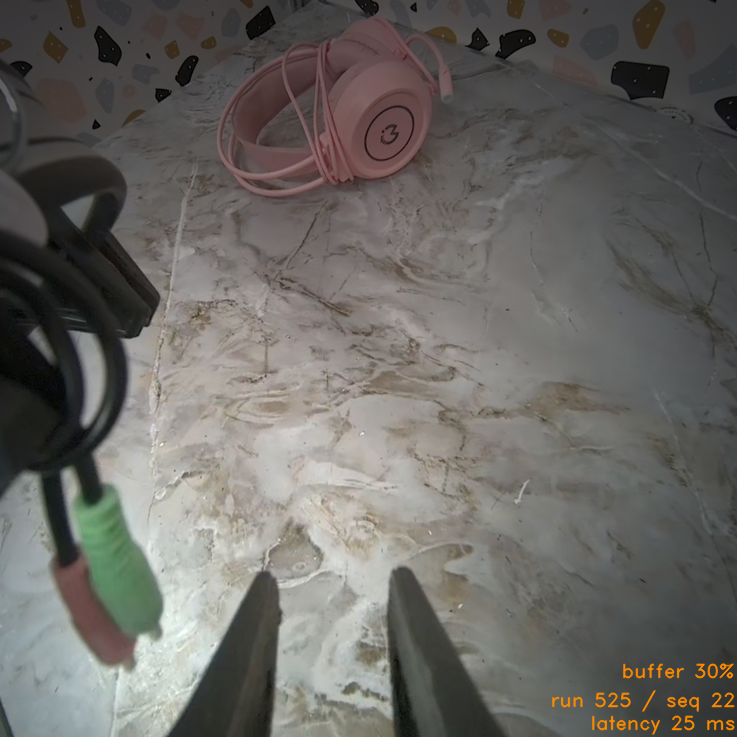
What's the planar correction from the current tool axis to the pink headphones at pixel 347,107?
The move is 17 mm to the right and 84 mm up.
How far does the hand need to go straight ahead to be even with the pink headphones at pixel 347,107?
Still 370 mm.
